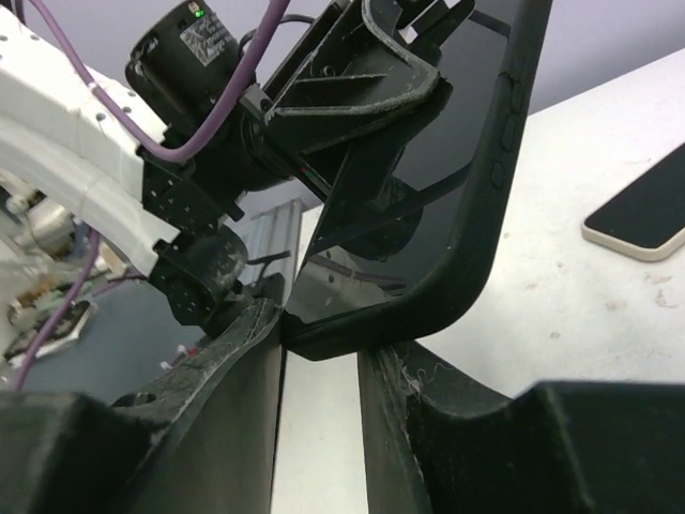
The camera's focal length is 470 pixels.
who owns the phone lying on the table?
Can't tell from the photo.
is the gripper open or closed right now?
It's partly open, with a gap between the two black fingers.
What's the depth of the glossy dark phone seen at (414, 171) in this frame?
131 millimetres
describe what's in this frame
A wrist view of black gripper fingers at a dark phone that another robot arm's gripper is also at, with a second phone in a pale case lying on a white table.
